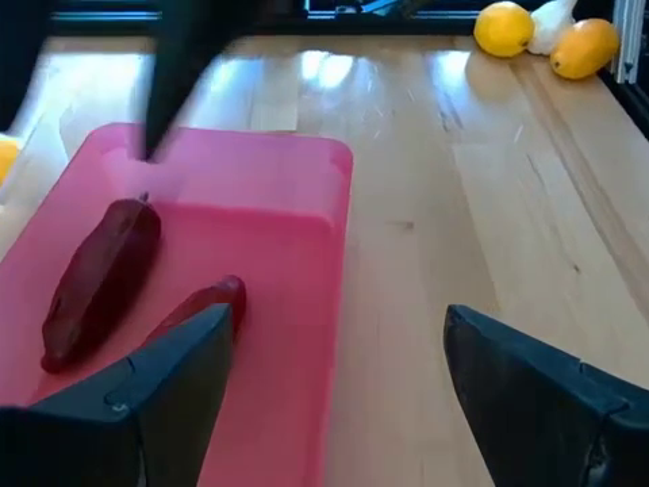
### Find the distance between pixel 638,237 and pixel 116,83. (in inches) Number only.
19.7

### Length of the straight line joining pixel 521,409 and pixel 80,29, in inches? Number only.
24.5

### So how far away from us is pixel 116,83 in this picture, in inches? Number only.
17.9

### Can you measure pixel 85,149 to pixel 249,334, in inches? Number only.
6.7

